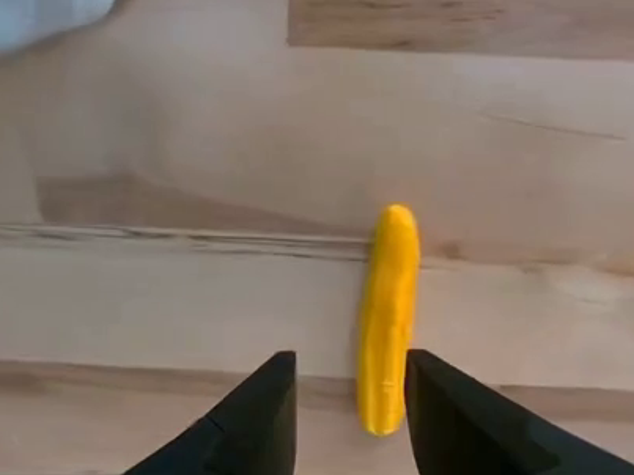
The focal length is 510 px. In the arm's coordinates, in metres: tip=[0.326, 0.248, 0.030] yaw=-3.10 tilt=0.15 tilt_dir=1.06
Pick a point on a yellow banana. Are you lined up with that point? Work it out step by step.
Yellow banana: at (387, 301)
Where the gripper would land: (358, 303)
Gap right in the picture: about 0.007 m
Gap up in the picture: about 0.003 m
Picture right, in the arm's axes = (cos(yaw), sin(yaw)) = (cos(-3.10), sin(-3.10)) = (-0.999, -0.042)
Picture up, in the arm's axes = (-sin(yaw), cos(yaw)) = (0.042, -0.999)
Move = gap right * picture right + gap up * picture up = 0.007 * (-0.999, -0.042) + 0.003 * (0.042, -0.999) = (-0.007, -0.003) m
Goal = tip + move = (0.326, 0.248) + (-0.007, -0.003) = (0.319, 0.245) m
Length of the move = sqrt((-0.007)^2 + (-0.003)^2) = 0.008 m
Lined up (within 0.02 m)? 0.008 < 0.02, so yes
